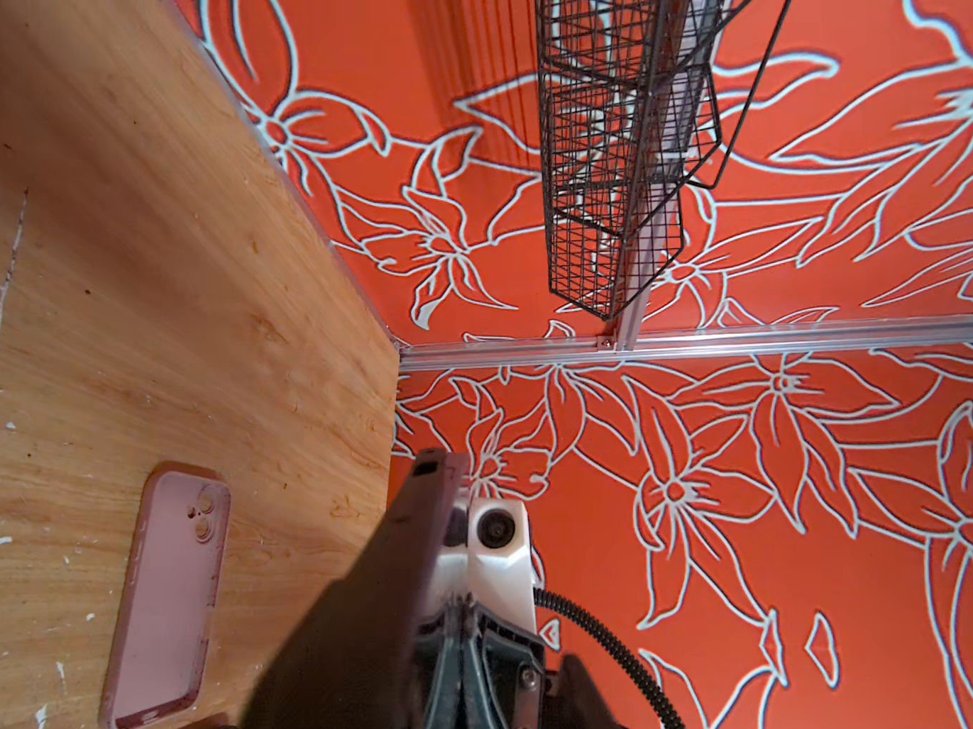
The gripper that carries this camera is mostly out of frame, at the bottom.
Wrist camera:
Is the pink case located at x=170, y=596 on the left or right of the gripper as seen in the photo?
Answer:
Easy: left.
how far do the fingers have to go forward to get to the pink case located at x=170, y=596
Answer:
Around 18.3 cm to go.
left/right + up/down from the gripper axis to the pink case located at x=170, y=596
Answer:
Move the gripper 20.3 cm to the left and 16.9 cm down.
